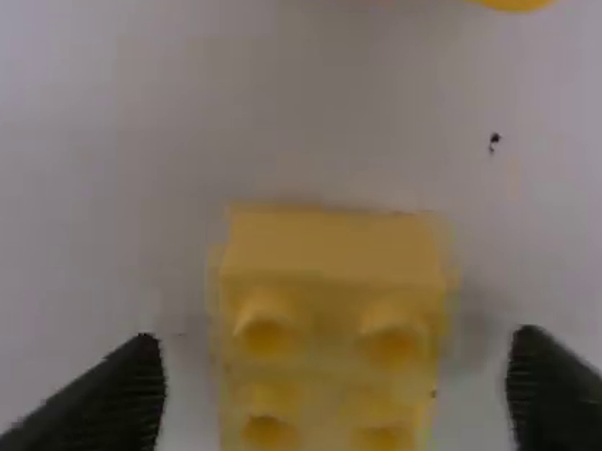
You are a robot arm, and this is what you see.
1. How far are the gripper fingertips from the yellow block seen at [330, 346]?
Distance is 1.9 centimetres.
